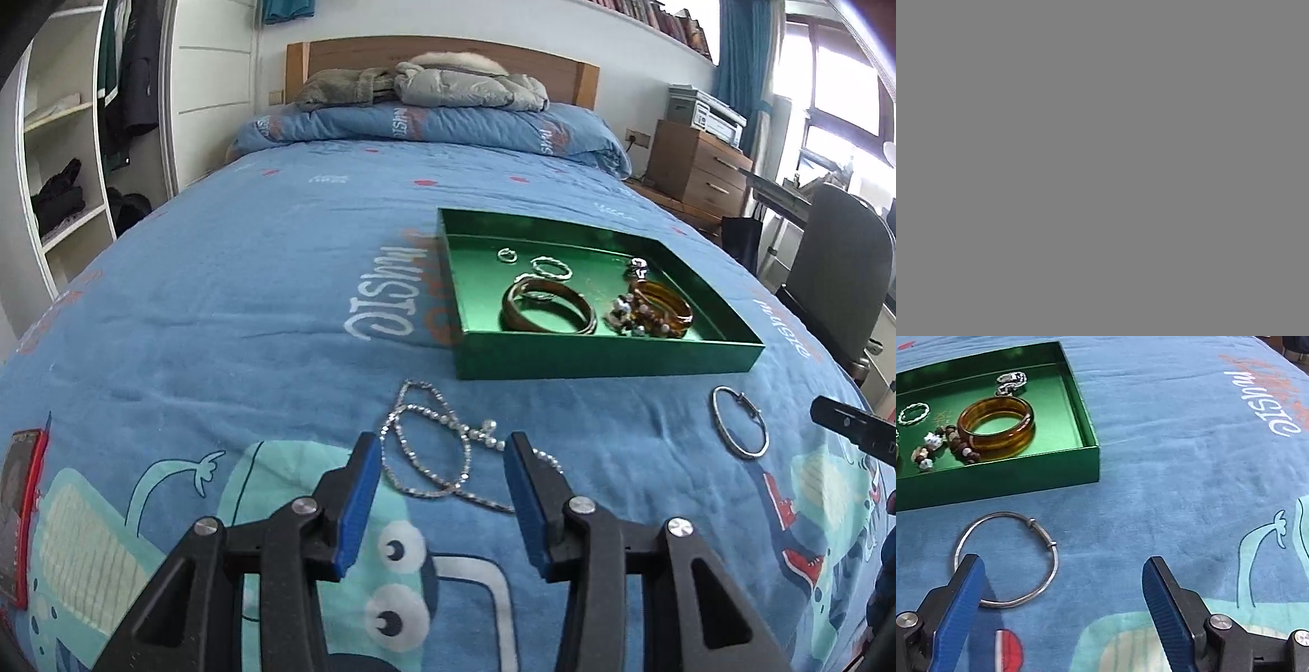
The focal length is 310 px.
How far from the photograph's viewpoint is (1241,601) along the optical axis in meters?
0.172

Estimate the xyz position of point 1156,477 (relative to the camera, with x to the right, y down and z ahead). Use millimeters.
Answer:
(43, -20, 238)

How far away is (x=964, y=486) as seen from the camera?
0.206 meters

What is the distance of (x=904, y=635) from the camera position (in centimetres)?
6.1

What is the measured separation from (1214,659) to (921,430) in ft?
1.063

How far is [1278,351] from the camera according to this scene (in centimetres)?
151.9

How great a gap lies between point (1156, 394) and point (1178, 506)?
15.6 centimetres

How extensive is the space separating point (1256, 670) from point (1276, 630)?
5.05 inches

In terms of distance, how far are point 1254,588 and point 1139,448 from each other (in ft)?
0.486

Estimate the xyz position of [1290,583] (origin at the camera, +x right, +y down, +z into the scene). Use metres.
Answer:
(0.132, 0.057, 0.179)

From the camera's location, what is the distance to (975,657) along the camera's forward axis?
149 millimetres

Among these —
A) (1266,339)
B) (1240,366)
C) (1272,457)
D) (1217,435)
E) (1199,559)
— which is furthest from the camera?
(1266,339)

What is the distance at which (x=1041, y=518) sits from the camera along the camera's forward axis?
211mm

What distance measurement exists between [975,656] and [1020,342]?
1.515 feet

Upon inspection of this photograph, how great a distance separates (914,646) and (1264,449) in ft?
0.974

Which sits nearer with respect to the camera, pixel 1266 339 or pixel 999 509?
pixel 999 509

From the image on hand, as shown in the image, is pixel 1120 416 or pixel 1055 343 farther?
pixel 1055 343

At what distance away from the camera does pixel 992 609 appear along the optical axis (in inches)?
6.62

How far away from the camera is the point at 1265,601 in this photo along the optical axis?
172 millimetres

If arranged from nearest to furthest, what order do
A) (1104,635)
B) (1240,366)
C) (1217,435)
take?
(1104,635)
(1217,435)
(1240,366)

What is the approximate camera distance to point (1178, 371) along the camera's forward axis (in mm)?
362

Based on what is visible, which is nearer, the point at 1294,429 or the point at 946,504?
the point at 946,504

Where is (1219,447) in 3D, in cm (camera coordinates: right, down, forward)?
(10.7, -4.9, 26.3)
